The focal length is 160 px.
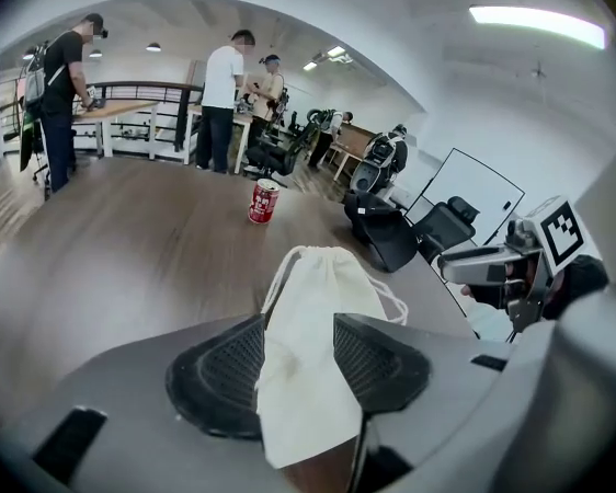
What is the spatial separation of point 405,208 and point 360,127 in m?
3.503

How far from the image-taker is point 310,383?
0.567 feet

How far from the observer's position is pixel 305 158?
157.14 inches

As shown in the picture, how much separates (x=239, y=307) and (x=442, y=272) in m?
0.280

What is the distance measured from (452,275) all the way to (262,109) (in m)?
2.545

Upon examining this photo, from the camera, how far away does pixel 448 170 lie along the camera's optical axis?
1817 millimetres

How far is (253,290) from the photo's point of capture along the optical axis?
0.239 m

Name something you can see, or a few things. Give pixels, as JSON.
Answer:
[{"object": "bag", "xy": [317, 310]}]

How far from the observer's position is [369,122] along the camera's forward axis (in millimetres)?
3278

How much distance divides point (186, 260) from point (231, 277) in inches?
3.03

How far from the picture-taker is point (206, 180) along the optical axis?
38.4cm

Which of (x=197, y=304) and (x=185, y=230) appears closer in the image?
(x=197, y=304)

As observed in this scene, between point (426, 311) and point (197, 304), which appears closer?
point (197, 304)

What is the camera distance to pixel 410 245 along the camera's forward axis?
445 millimetres

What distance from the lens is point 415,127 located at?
220.2 cm

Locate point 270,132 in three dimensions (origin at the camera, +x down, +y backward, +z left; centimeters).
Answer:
(-162.2, -197.8, 52.8)

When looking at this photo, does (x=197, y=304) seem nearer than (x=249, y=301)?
Yes

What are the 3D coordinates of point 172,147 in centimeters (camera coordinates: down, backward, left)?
(-134.1, -161.7, 186.2)
